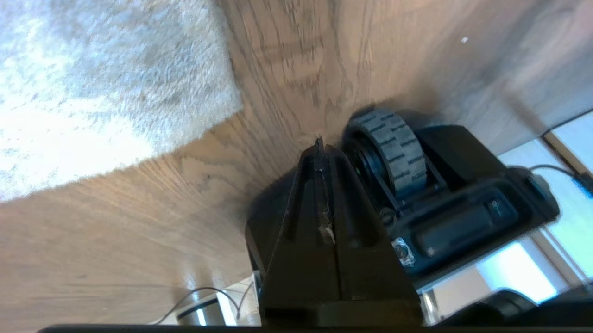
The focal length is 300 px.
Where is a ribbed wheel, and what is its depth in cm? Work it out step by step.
Location: (383, 127)
Edge pixels: (381, 157), (413, 132)
Apparent size = sqrt((413 - 381)**2 + (157 - 132)**2) = 41 px
Physical size ~ 5.6 cm
Depth = focal length * physical size / apparent size = 300 * 5.6 / 41 = 41.0 cm
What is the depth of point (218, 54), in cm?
26.9
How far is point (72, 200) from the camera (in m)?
0.361
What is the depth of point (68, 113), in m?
0.240
